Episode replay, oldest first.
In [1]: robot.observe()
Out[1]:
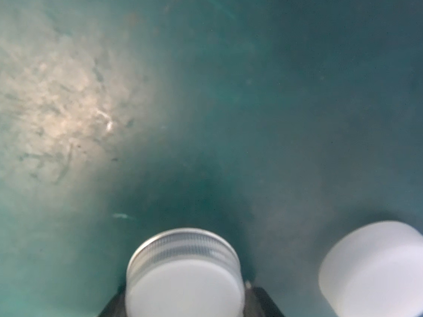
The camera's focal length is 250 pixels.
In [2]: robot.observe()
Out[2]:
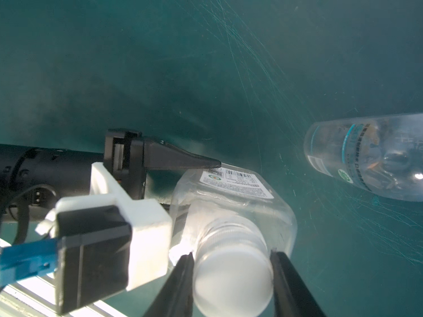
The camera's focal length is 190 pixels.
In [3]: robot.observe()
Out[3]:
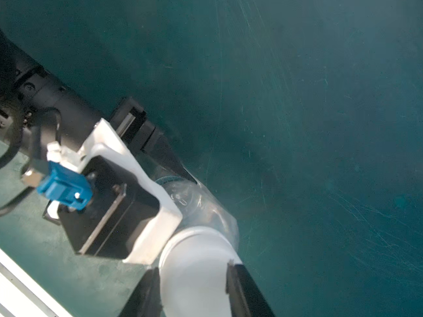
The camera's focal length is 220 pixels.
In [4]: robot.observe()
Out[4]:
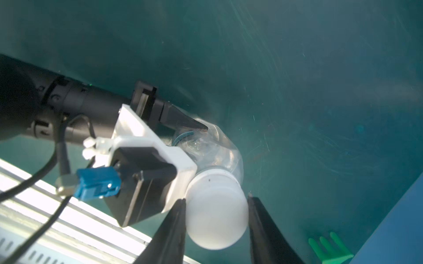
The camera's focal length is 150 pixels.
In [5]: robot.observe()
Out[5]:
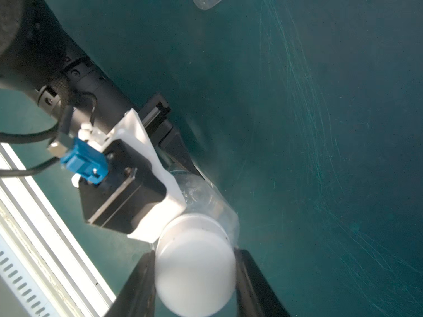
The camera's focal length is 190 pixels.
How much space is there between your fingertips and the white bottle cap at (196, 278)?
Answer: 0.010 m
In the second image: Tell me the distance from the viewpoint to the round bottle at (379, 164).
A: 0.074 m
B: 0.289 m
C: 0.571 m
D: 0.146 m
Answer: D
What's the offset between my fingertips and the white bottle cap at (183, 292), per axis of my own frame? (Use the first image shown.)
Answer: left by 0.000 m, up by 0.019 m and back by 0.009 m
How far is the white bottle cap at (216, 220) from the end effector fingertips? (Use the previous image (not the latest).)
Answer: 0.008 m
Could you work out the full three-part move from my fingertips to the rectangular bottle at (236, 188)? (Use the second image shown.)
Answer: right by 0.007 m, up by 0.003 m and forward by 0.058 m
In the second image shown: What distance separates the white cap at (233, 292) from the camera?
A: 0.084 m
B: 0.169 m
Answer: A
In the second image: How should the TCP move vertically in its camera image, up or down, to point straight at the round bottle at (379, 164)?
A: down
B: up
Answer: B
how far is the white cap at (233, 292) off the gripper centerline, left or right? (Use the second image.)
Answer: right by 0.003 m
